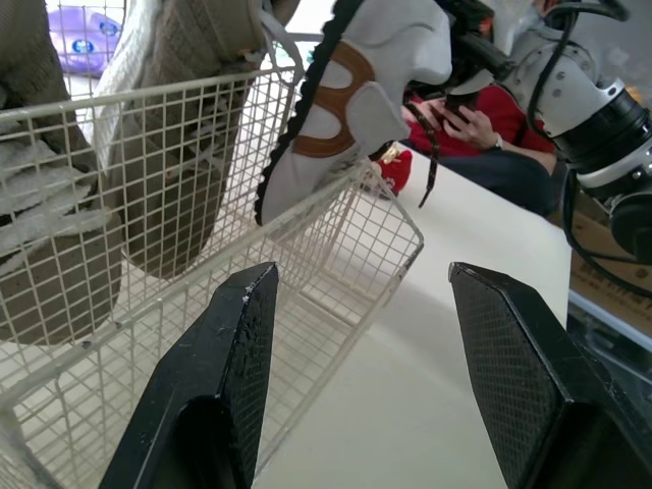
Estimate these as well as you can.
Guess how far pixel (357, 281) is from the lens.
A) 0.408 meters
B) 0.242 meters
A) 0.408 meters
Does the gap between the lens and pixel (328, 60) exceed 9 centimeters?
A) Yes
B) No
A) Yes
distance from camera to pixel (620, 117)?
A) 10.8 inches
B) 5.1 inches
A) 10.8 inches
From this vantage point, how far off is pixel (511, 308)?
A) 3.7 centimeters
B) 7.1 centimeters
B) 7.1 centimeters
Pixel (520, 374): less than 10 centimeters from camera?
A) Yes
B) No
A) Yes
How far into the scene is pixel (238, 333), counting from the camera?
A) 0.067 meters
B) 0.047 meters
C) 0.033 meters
A) 0.067 meters
